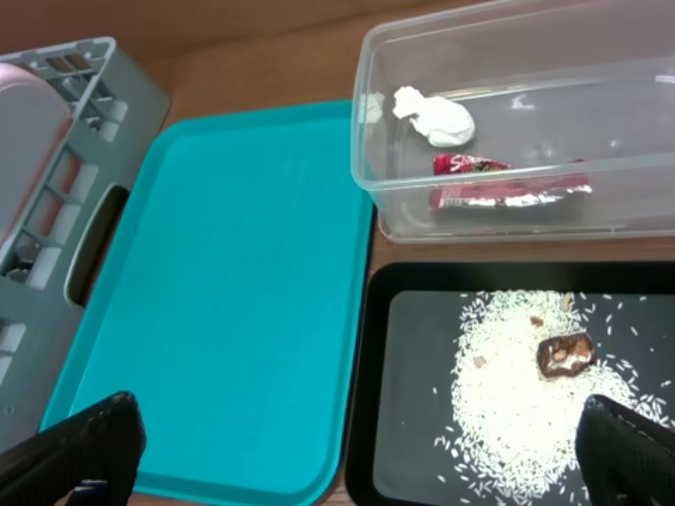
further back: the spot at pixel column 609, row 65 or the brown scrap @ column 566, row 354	the spot at pixel column 609, row 65
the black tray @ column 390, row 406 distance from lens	365 mm
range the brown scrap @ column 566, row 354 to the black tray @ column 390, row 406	139 mm
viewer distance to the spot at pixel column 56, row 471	71 mm
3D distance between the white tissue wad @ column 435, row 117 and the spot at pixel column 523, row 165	96 mm
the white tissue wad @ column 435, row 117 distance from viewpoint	438 mm
